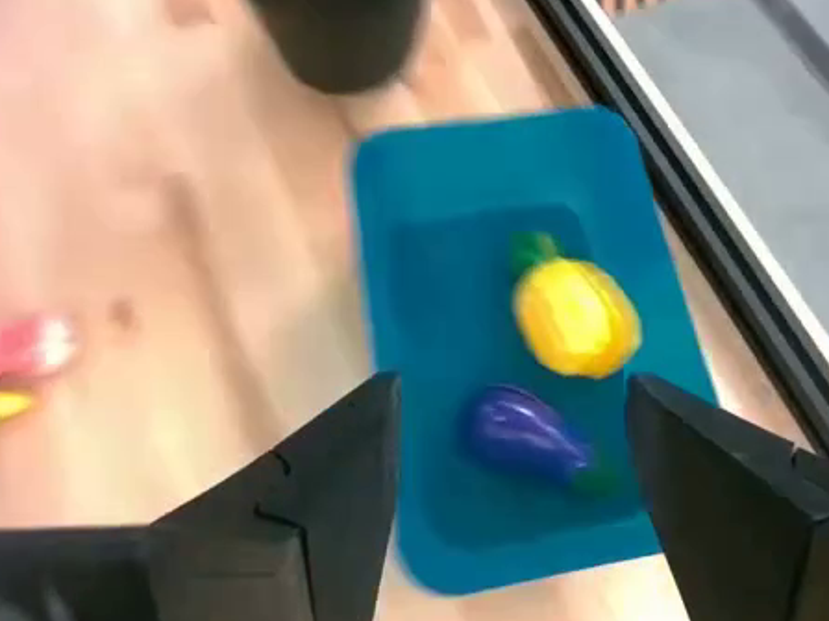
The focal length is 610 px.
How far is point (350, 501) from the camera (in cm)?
7.1
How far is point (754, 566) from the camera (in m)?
0.069
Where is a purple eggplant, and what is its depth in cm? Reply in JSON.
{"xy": [519, 437], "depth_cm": 26.0}
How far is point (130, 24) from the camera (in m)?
0.350
